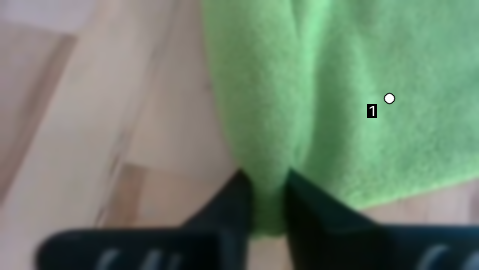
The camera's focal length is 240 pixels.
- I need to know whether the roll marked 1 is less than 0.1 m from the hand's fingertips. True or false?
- true
